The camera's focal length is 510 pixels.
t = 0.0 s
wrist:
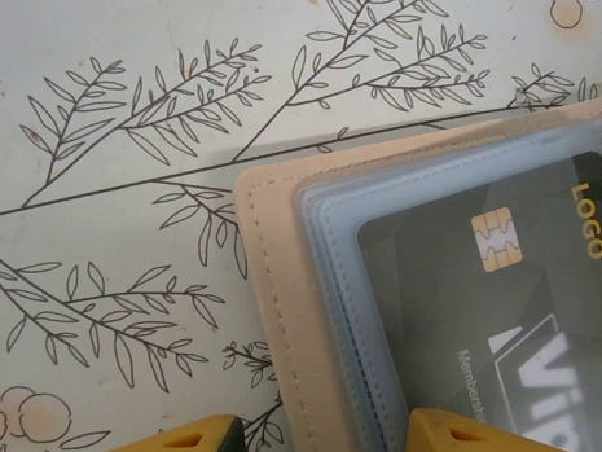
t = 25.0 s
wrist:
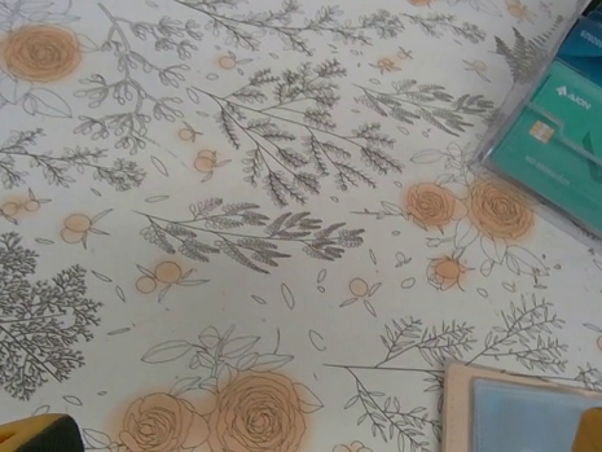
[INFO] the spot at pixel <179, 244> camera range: 9.5 inches
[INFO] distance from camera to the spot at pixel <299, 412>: 8.5 inches
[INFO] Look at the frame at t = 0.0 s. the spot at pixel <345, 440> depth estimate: 3.7 inches
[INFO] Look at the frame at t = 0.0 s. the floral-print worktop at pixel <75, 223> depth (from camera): 3.9 inches
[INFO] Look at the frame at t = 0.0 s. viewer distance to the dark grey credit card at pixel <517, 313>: 3.8 inches
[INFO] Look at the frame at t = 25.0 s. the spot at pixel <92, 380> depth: 8.3 inches
